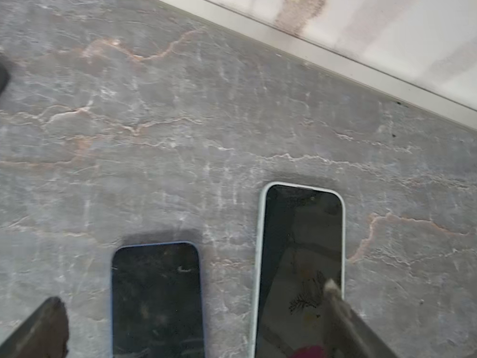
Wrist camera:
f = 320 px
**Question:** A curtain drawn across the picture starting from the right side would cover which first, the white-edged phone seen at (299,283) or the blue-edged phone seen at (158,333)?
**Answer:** the white-edged phone

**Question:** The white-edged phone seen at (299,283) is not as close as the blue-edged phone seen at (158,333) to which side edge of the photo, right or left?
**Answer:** left

